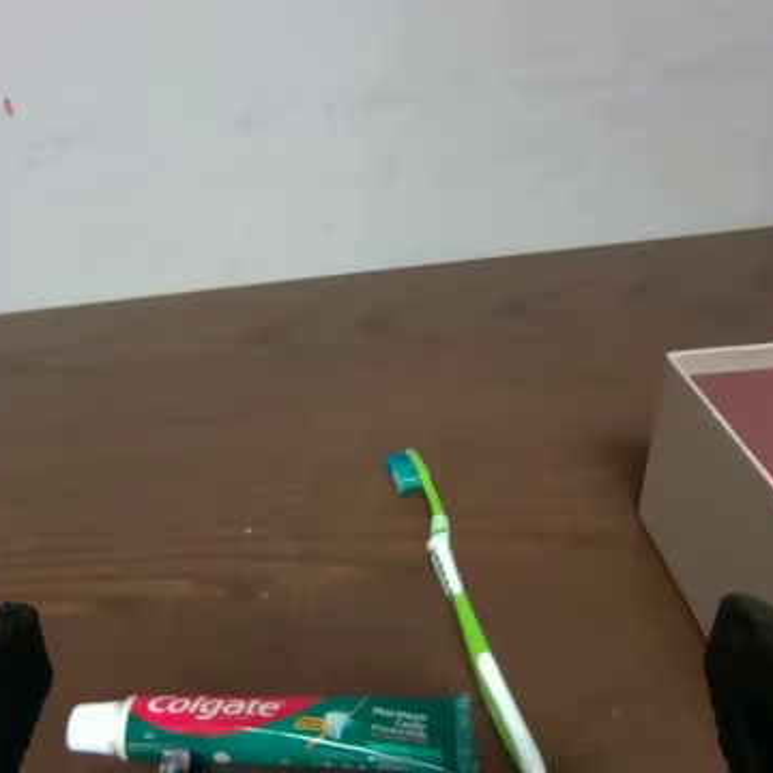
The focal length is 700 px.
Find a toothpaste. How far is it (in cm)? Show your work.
Location: (366, 731)
Edge pixels: (67, 733), (471, 733)
Size in the image = 471 - 67 = 404 px
Real size ≈ 14.8 cm
Distance = focal length * real size / size in the image = 700 * 14.8 / 404 = 25.6 cm
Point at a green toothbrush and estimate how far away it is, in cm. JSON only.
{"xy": [409, 471], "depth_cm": 37.5}
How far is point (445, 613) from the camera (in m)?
0.306
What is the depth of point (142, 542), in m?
0.359
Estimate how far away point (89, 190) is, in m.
0.567
